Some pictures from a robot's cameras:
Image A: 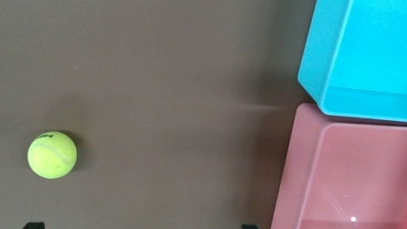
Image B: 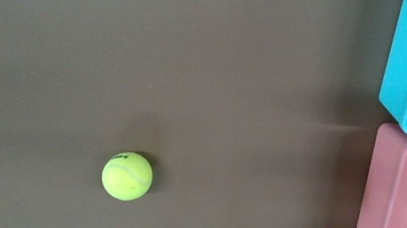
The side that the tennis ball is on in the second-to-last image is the left.
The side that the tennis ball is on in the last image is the left.
